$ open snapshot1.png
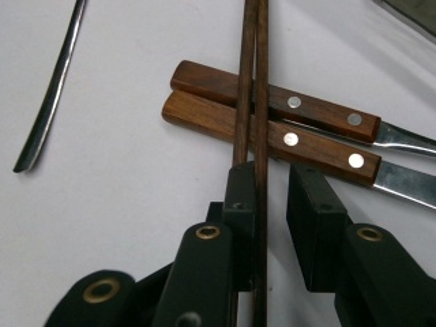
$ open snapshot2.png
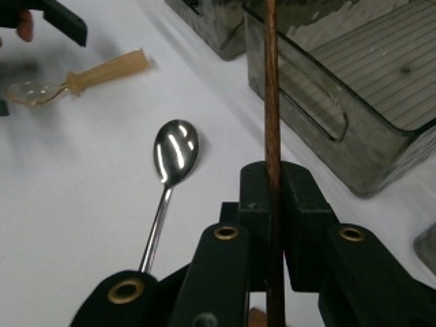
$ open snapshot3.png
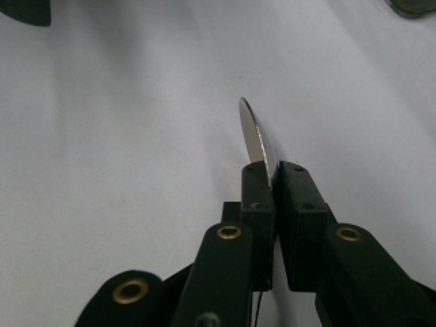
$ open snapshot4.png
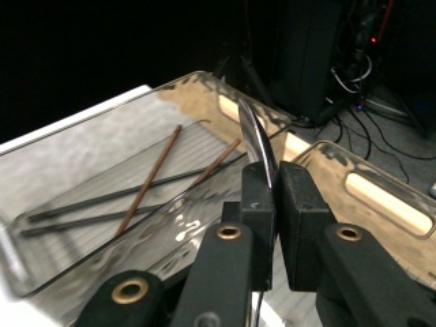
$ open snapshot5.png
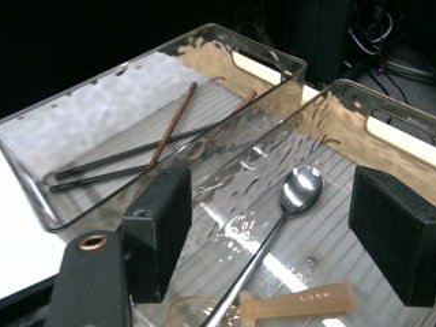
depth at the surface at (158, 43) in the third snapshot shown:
6.1 inches.
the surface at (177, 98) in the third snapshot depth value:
5.5 inches.
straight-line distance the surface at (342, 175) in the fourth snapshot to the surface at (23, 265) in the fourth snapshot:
11.7 inches.
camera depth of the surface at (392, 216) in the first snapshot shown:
4.4 inches.
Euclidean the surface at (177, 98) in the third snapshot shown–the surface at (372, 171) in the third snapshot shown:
3.6 inches.
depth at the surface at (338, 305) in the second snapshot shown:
2.3 inches.
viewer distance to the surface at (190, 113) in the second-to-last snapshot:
16.2 inches.
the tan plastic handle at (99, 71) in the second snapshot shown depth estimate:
11.6 inches.
